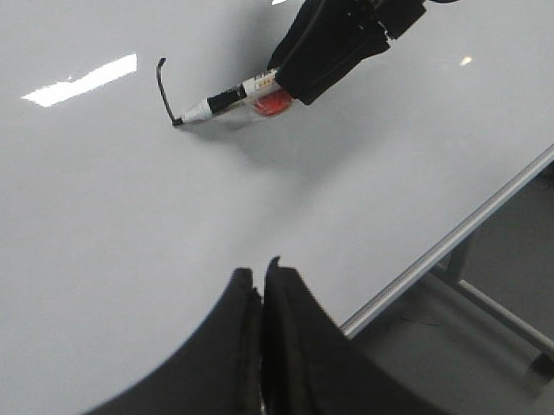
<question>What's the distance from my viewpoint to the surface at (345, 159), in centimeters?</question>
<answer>Approximately 44.4 cm.</answer>
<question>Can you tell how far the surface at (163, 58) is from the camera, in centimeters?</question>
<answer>Approximately 34.8 cm.</answer>
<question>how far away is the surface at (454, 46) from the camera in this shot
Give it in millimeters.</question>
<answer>Approximately 507 mm.</answer>
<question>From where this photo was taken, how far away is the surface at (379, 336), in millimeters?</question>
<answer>Approximately 1319 mm.</answer>
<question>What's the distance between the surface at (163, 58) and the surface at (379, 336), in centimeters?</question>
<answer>Approximately 112.6 cm.</answer>
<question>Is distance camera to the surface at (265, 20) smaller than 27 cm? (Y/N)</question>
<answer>N.</answer>
